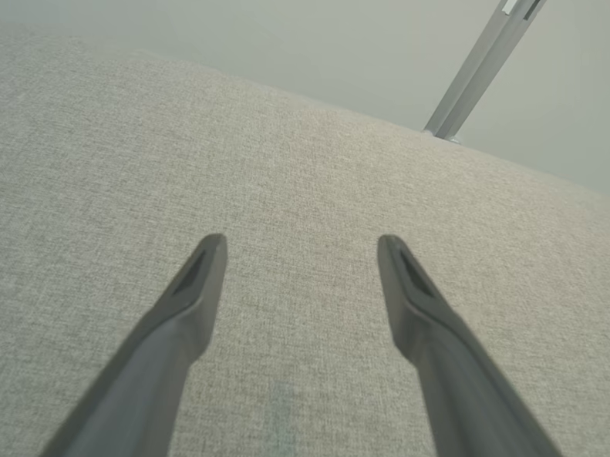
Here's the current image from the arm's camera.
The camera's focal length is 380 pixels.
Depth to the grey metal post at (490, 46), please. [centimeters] 62.9 centimeters.
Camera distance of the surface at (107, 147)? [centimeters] 21.7 centimeters.
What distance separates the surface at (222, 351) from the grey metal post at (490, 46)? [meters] 0.689 meters.
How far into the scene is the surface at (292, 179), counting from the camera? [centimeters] 24.7 centimeters.
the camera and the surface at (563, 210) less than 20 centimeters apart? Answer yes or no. No.
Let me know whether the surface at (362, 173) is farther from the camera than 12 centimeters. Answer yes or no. Yes.
